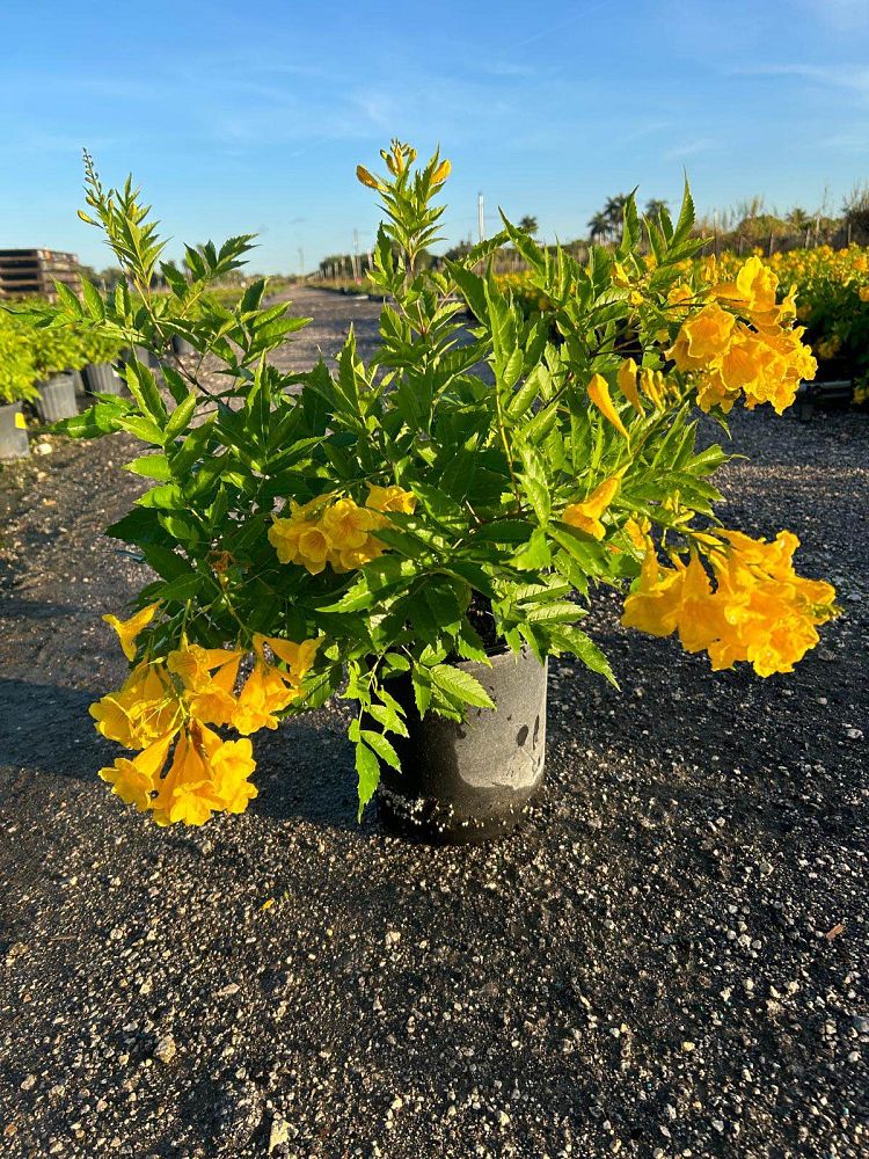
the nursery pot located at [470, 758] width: 0.22m
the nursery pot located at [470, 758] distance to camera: 1.21m
